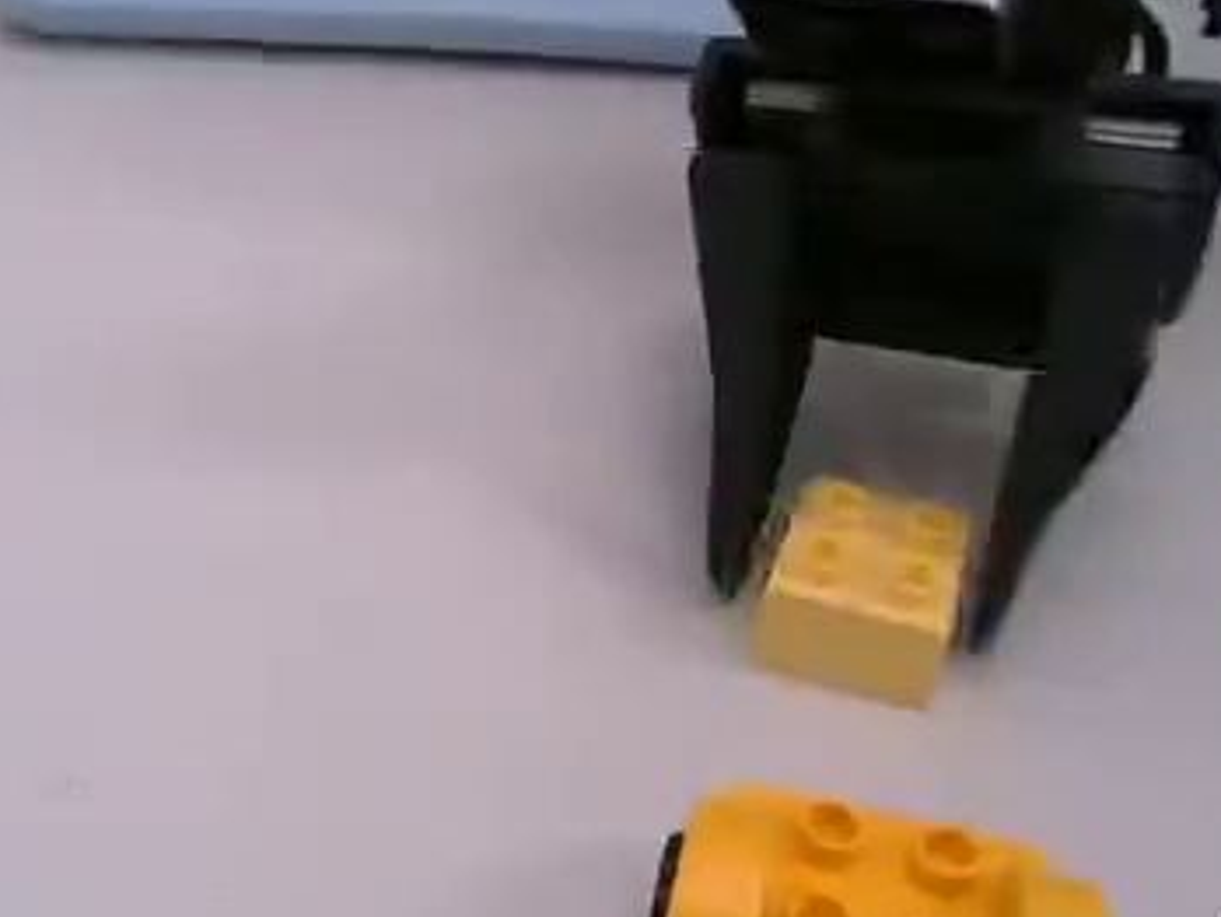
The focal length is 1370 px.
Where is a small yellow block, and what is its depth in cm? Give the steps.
Location: (858, 596)
Edges: (835, 686), (881, 496)
Size in pixels = √((881 - 835)² + (686 - 496)²) = 195 px
True size ≈ 3.6 cm
Distance = focal length × true size / size in pixels = 1370 × 3.6 / 195 = 25.3 cm
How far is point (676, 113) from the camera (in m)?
0.44
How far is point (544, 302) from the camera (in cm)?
34.6
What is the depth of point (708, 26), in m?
0.49
